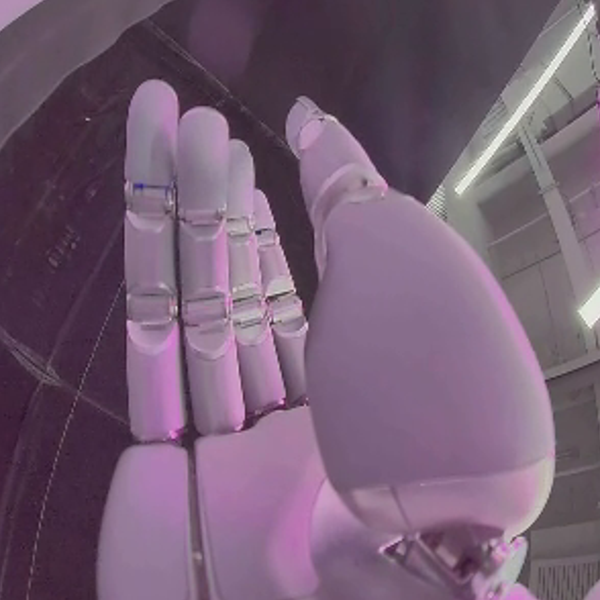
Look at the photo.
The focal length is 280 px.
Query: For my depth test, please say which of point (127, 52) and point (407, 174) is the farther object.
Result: point (407, 174)
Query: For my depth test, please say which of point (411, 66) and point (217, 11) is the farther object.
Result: point (411, 66)
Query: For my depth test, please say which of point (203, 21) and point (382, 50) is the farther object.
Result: point (382, 50)
